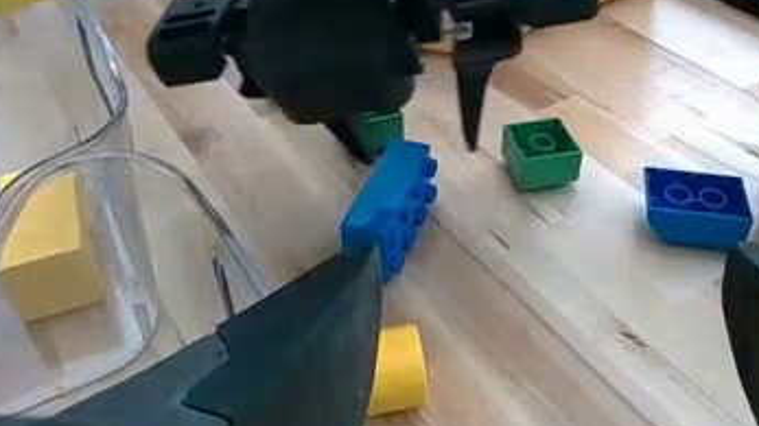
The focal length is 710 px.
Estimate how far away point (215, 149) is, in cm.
37.5
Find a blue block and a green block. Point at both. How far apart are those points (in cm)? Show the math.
Blue block: at (696, 202), depth: about 32.9 cm
Green block: at (541, 149), depth: about 35.4 cm
Difference across the image: about 7.4 cm
Depth difference = 35.4 - 32.9 = 2.5 cm
Straight-line distance = sqrt(difference across the image^2 + depth difference^2) = sqrt(7.4^2 + 2.5^2) = 7.8 cm
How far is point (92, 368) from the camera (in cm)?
26.5
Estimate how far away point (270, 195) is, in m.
0.348
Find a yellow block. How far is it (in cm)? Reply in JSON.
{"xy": [49, 271], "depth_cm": 27.3}
